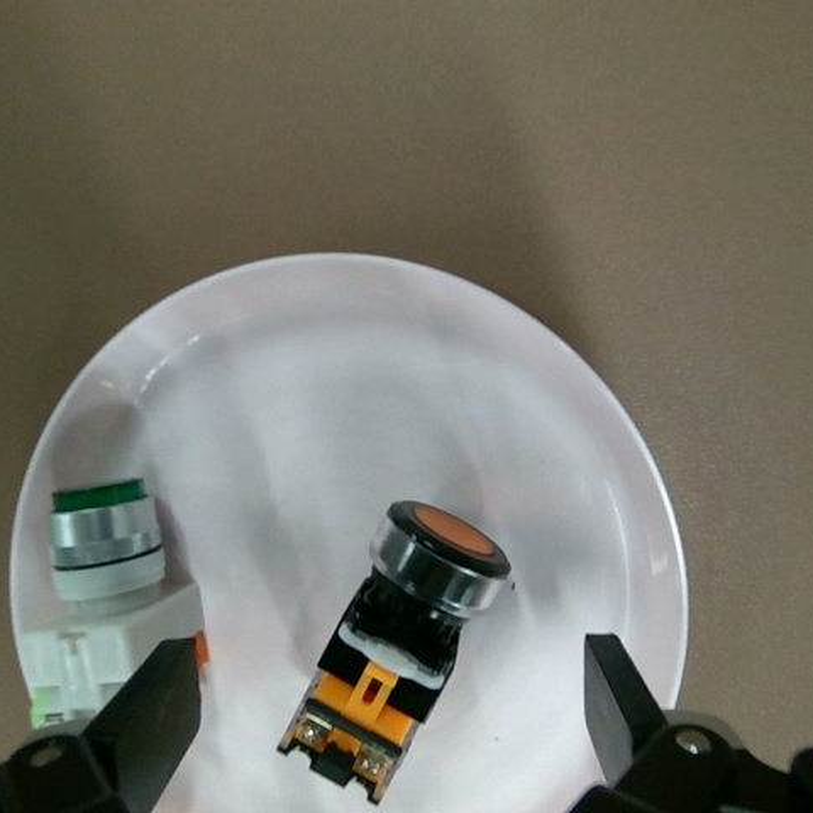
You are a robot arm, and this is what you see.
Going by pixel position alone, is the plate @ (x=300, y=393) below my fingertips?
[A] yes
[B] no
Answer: B
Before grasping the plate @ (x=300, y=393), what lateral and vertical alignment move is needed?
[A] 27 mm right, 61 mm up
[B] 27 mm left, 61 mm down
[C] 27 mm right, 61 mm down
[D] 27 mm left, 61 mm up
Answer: D
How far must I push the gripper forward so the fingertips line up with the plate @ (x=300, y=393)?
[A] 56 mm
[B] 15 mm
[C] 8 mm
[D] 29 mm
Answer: D
